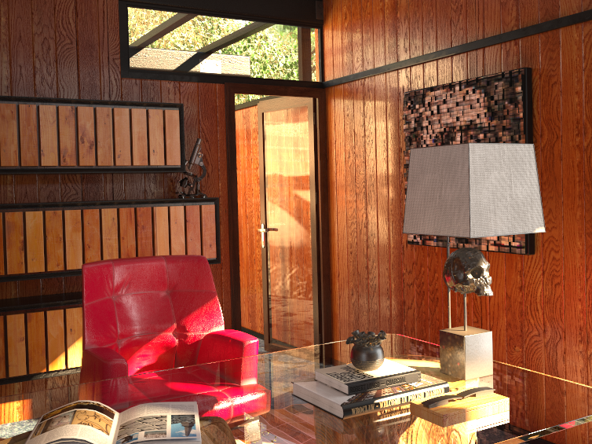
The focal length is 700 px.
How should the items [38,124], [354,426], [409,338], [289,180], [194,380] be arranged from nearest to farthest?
[354,426], [194,380], [409,338], [38,124], [289,180]

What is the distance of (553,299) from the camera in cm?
315

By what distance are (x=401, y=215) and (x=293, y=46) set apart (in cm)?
144

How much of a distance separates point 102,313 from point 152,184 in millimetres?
1429

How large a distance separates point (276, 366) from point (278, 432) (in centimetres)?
65

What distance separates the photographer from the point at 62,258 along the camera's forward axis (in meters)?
3.69

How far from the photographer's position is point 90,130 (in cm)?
373

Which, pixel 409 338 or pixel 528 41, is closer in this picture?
pixel 409 338

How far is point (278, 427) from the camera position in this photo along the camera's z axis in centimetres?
181

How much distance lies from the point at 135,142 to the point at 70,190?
1.62 feet

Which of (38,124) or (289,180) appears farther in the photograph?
(289,180)

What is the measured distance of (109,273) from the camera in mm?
3039

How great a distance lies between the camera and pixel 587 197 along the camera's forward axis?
2.95 metres

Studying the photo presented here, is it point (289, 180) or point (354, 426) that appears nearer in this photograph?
point (354, 426)

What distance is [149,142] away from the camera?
3889 millimetres

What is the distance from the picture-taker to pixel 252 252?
5940 millimetres

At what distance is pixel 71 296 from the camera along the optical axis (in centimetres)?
386

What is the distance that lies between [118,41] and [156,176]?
817mm

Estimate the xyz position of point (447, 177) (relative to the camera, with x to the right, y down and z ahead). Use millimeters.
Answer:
(456, -134, 2065)

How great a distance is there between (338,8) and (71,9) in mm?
1684

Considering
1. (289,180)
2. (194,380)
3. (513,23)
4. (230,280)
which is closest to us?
(194,380)

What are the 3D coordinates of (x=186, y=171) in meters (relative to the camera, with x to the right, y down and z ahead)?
(-0.64, -0.29, 4.08)

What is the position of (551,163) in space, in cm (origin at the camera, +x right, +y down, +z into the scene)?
(116, -27, 311)
